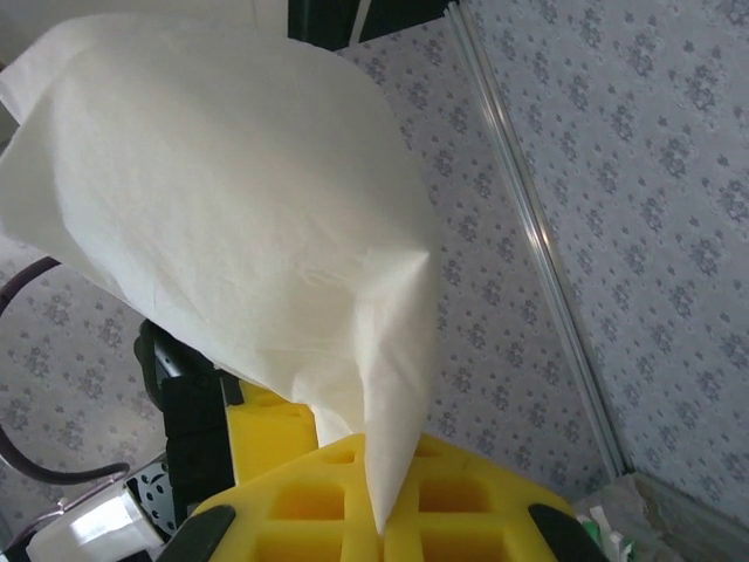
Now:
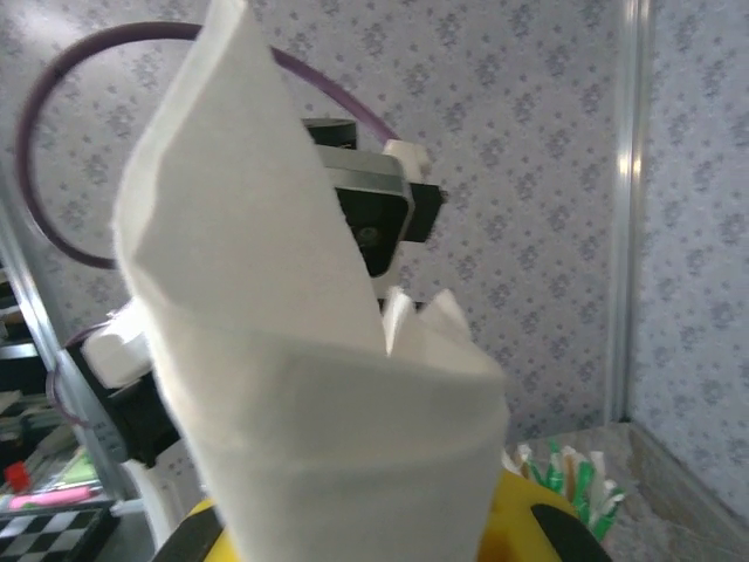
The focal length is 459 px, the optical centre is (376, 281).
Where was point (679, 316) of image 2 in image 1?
[629, 351]
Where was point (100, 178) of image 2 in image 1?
[41, 369]
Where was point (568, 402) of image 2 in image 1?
[566, 469]
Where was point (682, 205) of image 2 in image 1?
[590, 251]
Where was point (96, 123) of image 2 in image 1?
[33, 317]
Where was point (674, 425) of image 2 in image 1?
[672, 460]
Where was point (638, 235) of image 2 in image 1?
[566, 289]
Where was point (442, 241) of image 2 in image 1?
hidden
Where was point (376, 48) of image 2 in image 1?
hidden
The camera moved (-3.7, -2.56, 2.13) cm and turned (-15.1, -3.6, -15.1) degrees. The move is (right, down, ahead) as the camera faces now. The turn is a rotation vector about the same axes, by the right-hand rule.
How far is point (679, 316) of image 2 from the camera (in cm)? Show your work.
Same point in image 1: (629, 351)
Lens distortion: small
Without the rotation = (629, 351) rotated by (15.1, 3.6, 15.1) degrees = (649, 299)
Shift in x = 649 - 679 = -30 px
Pixels from centre = 649 - 376 = 273 px
Depth = (focal length × move right - pixels from centre × move ahead) / shift = (459 × (-3.7) - 273 × 2.13) / (-30) = (-1698.3 - 581.49) / (-30) = -2279.79 / (-30) = 76.0 cm
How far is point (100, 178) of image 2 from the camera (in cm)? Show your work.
Same point in image 1: (41, 369)
Lens distortion: small
Without the rotation = (41, 369) rotated by (15.1, 3.6, 15.1) degrees = (85, 164)
Shift in x = 85 - 100 = -15 px
Pixels from centre = 85 - 376 = -291 px
Depth = (focal length × move right - pixels from centre × move ahead) / shift = (459 × (-3.7) - (-291) × 2.13) / (-15) = (-1698.3 - (-619.83)) / (-15) = -1078.47 / (-15) = 71.9 cm
